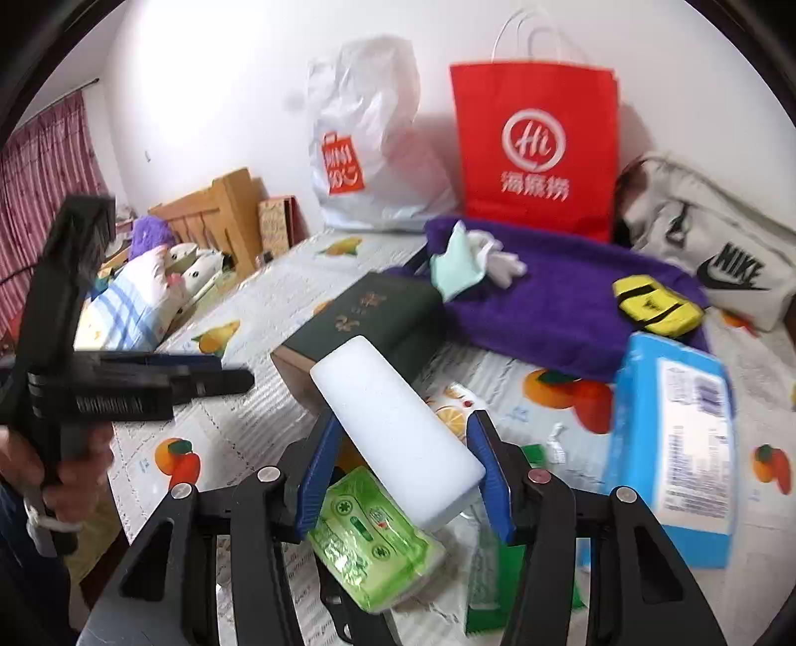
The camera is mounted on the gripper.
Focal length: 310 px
Pushing the purple towel seen at (559, 319) to the white foam block seen at (427, 469) moves it, in depth from the camera, closer
Moving the purple towel seen at (559, 319) over to the white foam block seen at (427, 469) requires a horizontal shift in the frame to the left.
For the purple towel seen at (559, 319) versus the white foam block seen at (427, 469) in the camera frame, the vertical direction is up.
